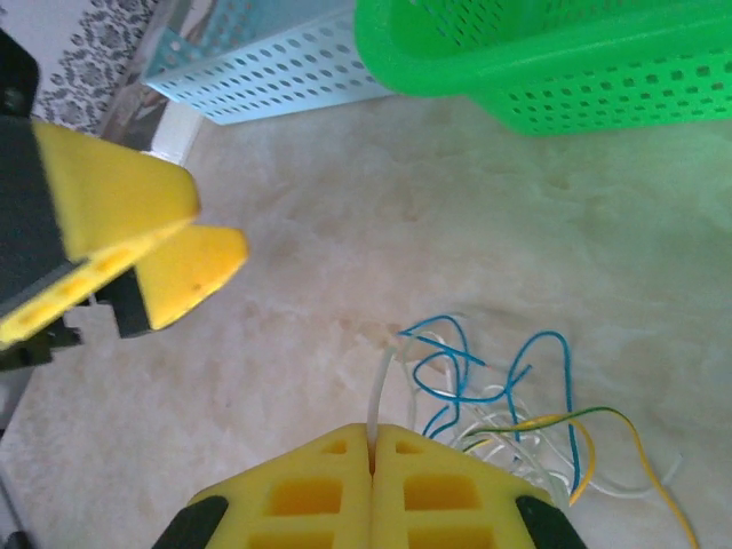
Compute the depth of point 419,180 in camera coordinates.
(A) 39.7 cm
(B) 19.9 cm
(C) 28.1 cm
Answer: C
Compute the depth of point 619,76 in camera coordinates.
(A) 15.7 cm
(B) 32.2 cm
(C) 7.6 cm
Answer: A
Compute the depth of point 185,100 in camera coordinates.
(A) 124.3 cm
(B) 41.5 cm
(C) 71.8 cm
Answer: B
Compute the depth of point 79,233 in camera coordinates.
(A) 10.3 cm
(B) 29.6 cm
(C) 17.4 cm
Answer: A
